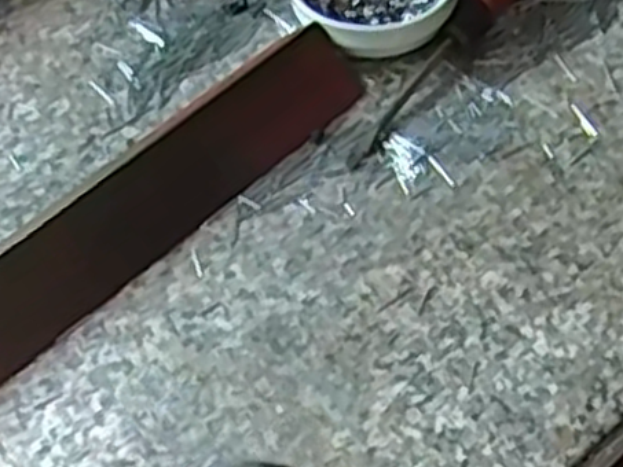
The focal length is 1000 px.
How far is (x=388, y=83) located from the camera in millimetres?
414

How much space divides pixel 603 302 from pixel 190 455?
0.148 m

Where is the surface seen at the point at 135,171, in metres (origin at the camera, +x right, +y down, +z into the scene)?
(-0.065, -0.023, 0.376)

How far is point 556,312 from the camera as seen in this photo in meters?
0.343

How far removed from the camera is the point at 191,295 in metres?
0.363

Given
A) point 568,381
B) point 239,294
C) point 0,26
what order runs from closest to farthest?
point 568,381
point 239,294
point 0,26

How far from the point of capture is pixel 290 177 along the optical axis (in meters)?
0.389

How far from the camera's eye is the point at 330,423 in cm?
32.8

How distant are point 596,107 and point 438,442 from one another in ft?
0.515

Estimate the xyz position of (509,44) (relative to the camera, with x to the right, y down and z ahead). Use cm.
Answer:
(8.4, -8.0, 41.7)

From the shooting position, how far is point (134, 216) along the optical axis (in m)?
0.373

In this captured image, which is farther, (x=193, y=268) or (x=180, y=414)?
(x=193, y=268)

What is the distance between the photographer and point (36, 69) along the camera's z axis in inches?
17.35

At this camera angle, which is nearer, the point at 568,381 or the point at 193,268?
the point at 568,381

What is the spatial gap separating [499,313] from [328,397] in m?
0.066

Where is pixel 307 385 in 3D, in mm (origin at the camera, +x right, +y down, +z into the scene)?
(-1, 51, 337)

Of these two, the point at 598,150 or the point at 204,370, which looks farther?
the point at 598,150

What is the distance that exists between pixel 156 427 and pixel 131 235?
0.074 meters

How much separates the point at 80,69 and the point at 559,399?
24.7 centimetres

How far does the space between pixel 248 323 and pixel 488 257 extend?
3.51 inches

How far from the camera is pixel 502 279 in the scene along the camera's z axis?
0.353 meters

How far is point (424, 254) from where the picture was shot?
1.190 ft

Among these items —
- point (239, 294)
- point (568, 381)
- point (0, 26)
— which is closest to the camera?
point (568, 381)
